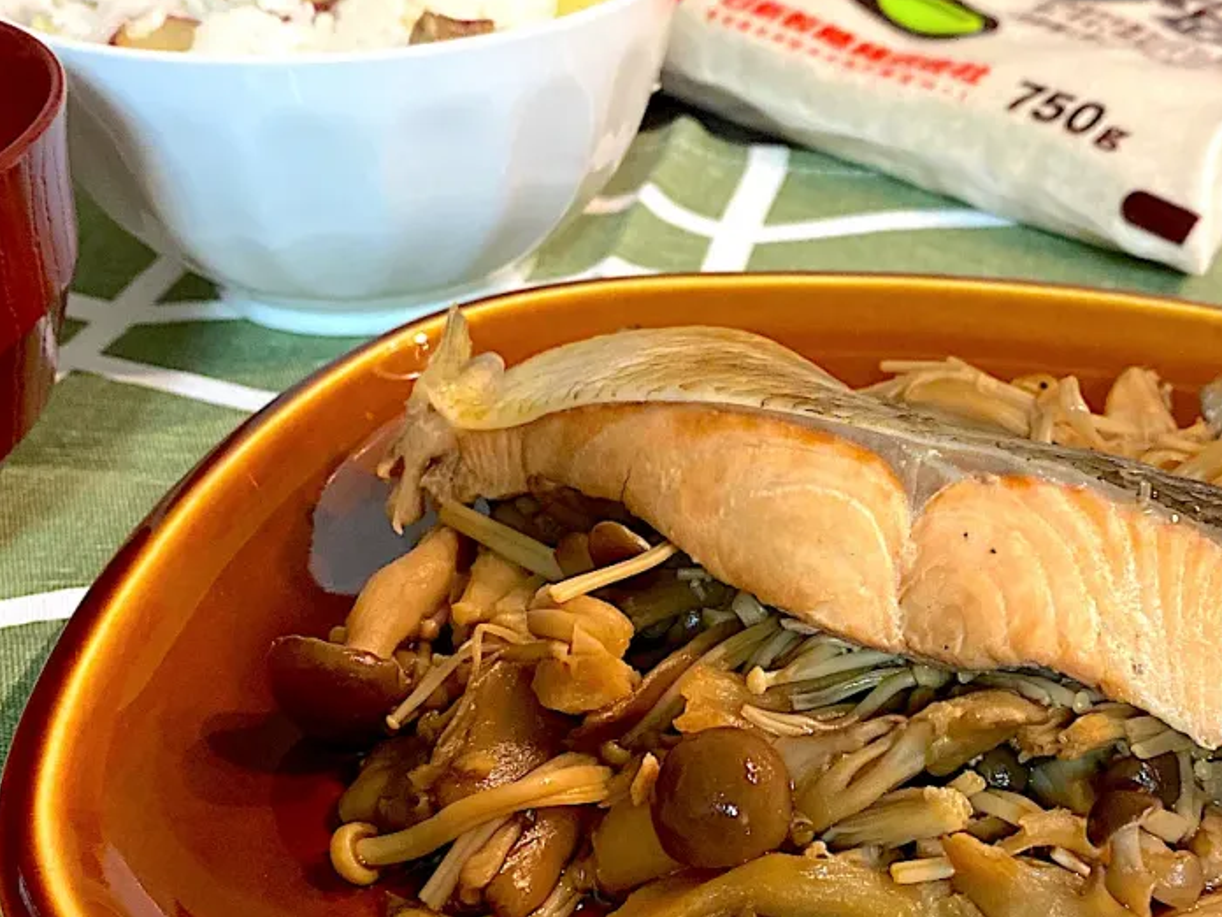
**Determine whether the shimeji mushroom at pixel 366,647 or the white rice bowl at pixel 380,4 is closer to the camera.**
shimeji mushroom

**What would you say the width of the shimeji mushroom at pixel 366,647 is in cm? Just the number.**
1.9

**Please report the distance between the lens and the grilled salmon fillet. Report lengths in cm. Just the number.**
32.1

